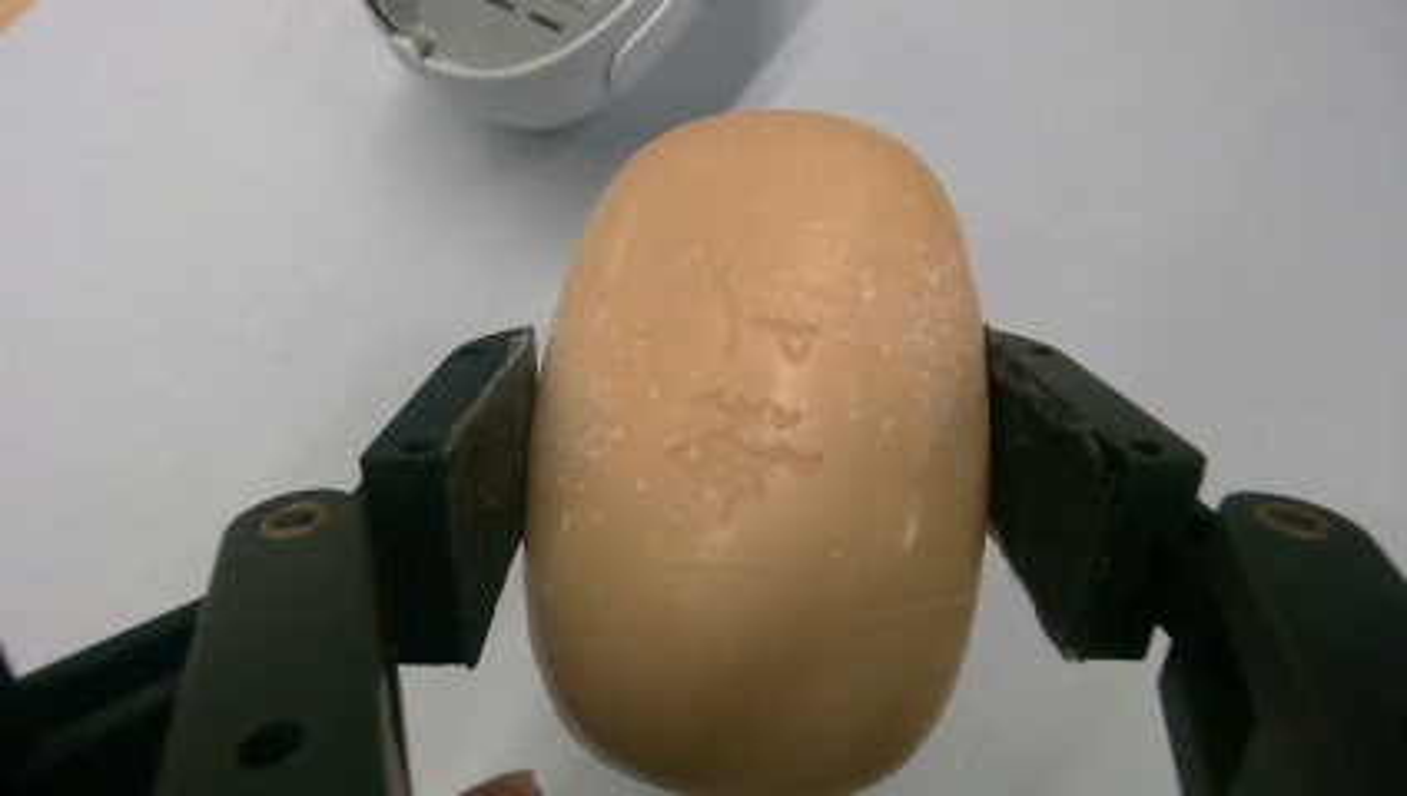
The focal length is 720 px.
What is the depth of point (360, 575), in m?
0.065
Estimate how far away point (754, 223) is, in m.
0.090
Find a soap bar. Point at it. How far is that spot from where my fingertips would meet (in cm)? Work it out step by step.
Where the fingertips would meet: at (735, 367), depth ≈ 10.8 cm
Soap bar: at (758, 456), depth ≈ 7.9 cm
Ahead = object depth - fingertip depth = 7.9 - 10.8 = -2.9 cm
Right of the fingertips ≈ 0.1 cm
Down from the fingertips ≈ 1.1 cm
Total distance = √(ahead² + right² + down²) = √((-2.9)² + 0.1² + 1.1²) = 3.1 cm
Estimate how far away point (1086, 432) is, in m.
0.077
